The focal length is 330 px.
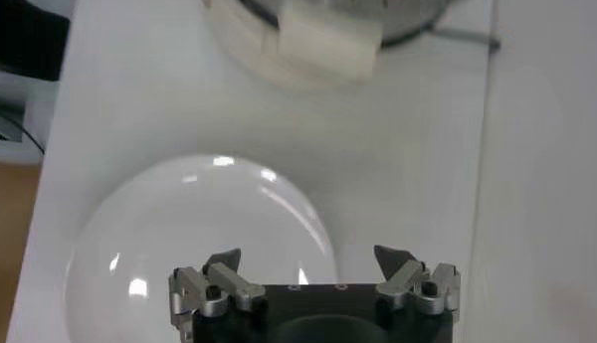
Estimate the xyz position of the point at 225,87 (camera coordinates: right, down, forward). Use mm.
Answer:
(-97, -110, 433)

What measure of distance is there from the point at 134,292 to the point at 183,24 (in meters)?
0.34

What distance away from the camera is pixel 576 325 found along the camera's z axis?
1.146 feet

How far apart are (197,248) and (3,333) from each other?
97.8 centimetres

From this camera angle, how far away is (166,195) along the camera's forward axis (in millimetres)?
391

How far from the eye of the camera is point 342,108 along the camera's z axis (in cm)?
47.0

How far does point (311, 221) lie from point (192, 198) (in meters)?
0.15

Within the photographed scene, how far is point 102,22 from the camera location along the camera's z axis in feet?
1.33

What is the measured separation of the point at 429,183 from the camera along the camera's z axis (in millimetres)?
490

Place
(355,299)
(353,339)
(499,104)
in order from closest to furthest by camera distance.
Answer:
1. (353,339)
2. (355,299)
3. (499,104)

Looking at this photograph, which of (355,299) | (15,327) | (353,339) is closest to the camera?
(353,339)

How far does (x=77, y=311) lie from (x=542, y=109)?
624mm

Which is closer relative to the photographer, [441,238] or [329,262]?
[329,262]

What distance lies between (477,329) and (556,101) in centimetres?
32.8

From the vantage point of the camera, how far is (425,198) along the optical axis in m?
0.49

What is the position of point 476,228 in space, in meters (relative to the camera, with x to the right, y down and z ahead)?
(0.273, 0.087, 0.502)

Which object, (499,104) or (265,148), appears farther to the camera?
(499,104)

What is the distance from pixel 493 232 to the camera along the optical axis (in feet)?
1.55

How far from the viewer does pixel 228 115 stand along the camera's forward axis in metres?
0.43

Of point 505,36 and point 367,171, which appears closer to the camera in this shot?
point 367,171

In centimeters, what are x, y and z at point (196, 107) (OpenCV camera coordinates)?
(-13.1, -8.2, 42.2)

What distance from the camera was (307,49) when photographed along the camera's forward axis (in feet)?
0.83

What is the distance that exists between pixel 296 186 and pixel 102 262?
244mm
